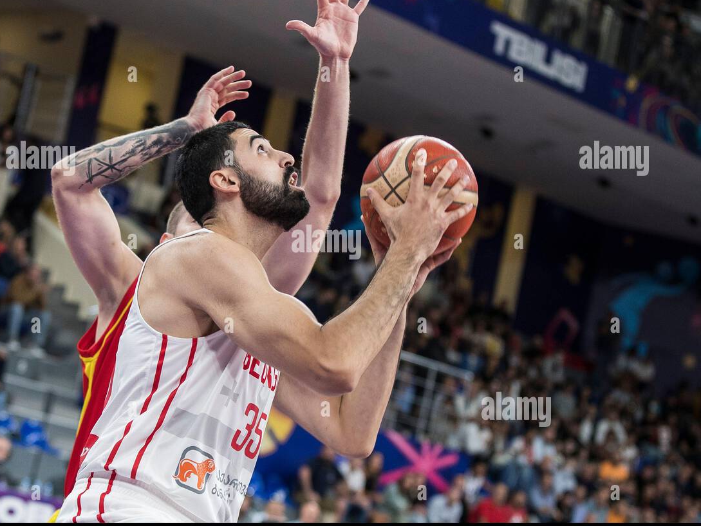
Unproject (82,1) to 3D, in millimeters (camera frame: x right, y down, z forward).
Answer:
(-3989, -3884, 14945)

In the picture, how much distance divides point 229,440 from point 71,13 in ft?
49.5

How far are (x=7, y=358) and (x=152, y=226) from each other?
4.87 meters

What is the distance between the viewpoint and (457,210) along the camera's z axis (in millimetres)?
2887

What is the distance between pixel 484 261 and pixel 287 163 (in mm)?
19064

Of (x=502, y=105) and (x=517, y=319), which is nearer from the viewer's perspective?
(x=502, y=105)

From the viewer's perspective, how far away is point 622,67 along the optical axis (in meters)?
15.9

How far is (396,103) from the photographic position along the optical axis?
58.1 feet

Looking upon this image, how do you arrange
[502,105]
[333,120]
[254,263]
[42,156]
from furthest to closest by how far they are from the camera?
[502,105]
[42,156]
[333,120]
[254,263]

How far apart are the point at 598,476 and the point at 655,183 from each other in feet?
20.8

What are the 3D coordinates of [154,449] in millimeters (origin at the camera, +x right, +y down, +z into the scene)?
(-512, 486, 2623)

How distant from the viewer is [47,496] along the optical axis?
8.51 meters

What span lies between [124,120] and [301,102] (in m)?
3.35

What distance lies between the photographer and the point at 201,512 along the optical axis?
2636 millimetres

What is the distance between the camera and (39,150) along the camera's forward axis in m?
14.0

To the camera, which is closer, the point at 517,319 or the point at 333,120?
the point at 333,120

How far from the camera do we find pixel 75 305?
529 inches

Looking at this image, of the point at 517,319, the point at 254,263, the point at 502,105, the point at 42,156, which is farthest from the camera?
the point at 517,319

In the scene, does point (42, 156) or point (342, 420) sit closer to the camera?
point (342, 420)

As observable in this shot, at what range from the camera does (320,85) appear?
336cm

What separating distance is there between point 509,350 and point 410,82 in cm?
542

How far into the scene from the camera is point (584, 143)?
17.3 metres

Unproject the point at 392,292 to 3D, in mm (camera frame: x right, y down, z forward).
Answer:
(110, 77, 2612)
